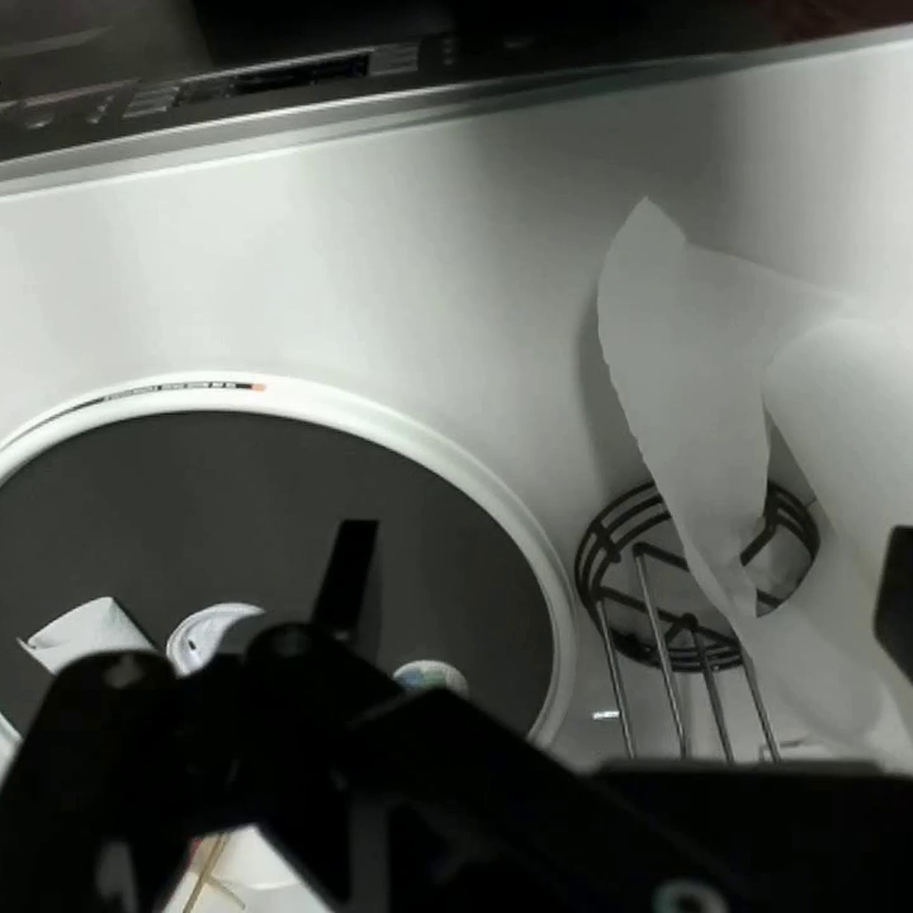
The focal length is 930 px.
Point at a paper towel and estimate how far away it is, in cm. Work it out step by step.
Position in the image: (94, 629)
Edge pixels: (23, 647), (133, 622)
Apparent size = √((133 - 23)² + (647 - 622)²) = 113 px
Physical size ≈ 8.2 cm
Distance = focal length × physical size / apparent size = 930 × 8.2 / 113 = 67.5 cm
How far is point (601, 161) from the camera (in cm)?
49.0
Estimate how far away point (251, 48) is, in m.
0.638
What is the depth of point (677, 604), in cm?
64.4
